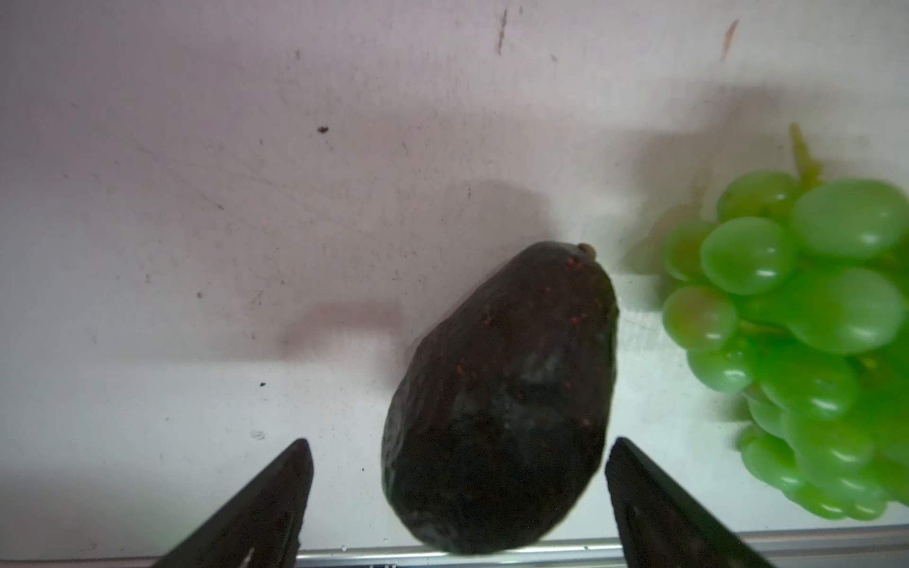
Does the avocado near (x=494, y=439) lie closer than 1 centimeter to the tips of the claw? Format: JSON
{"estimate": false}

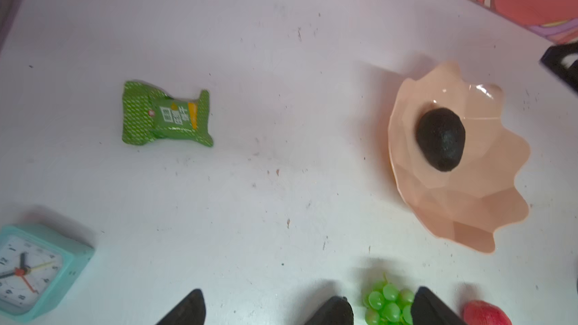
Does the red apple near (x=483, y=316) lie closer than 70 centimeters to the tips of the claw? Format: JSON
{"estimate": true}

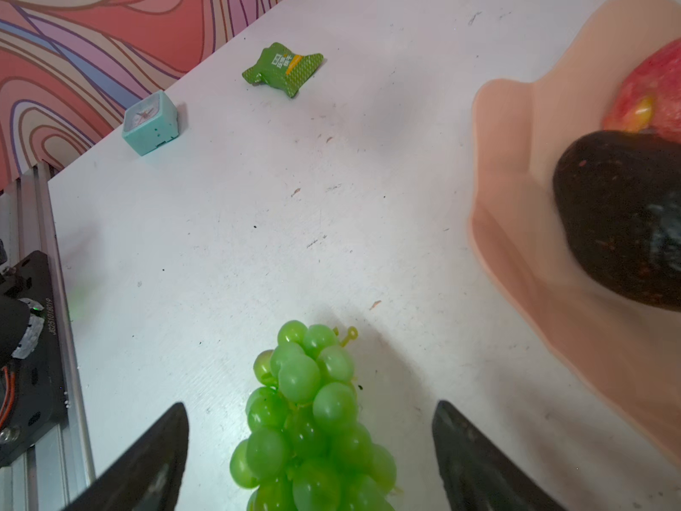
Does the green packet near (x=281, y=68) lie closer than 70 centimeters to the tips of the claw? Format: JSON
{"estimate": true}

